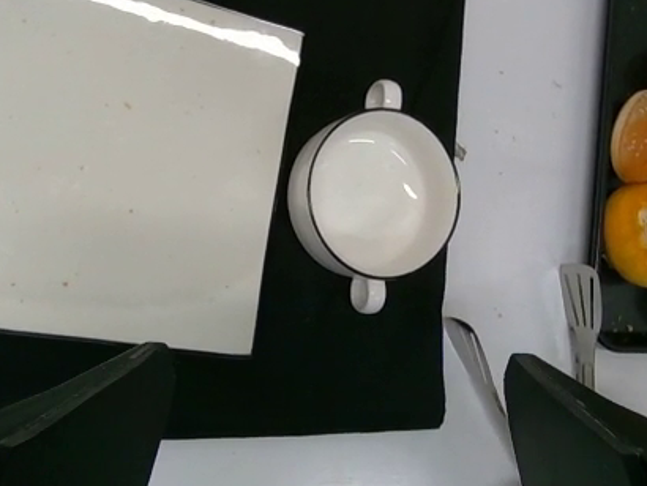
black tray visible ... YES.
depth of the spot at <471, 188> ... 47.7 centimetres.
